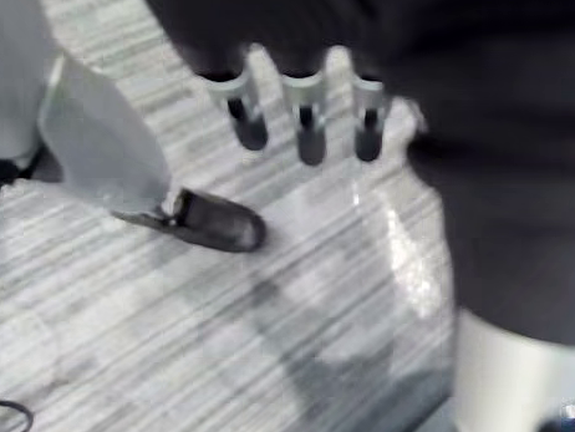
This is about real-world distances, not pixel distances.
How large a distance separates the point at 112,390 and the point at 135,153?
337 mm

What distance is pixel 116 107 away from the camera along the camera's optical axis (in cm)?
24.3

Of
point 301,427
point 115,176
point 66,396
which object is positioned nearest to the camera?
point 115,176

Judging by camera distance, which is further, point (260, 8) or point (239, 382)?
point (239, 382)

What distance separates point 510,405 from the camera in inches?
2.38

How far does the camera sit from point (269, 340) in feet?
1.70

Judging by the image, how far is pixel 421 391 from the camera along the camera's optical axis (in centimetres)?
56.8

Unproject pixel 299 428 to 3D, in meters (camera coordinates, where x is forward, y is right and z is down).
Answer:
(0.516, 0.017, 0.296)

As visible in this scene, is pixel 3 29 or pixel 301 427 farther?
pixel 301 427

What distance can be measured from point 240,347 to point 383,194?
0.31 meters

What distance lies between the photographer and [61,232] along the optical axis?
1.560 ft

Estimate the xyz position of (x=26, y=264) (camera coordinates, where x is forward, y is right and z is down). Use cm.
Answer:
(46.5, -29.4, 5.6)

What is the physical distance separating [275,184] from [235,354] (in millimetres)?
237

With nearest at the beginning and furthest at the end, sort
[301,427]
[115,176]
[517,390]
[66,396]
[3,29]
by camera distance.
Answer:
[517,390], [3,29], [115,176], [66,396], [301,427]

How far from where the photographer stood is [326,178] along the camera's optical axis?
0.56 m

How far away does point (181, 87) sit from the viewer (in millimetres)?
524

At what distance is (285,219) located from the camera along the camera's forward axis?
21.27 inches

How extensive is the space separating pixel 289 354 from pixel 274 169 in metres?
0.26

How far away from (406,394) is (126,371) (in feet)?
1.30

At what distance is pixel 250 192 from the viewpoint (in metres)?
0.53

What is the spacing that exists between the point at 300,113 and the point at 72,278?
0.43 metres

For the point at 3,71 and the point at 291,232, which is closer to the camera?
the point at 3,71

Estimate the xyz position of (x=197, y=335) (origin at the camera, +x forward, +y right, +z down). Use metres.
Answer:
(0.496, -0.114, 0.153)
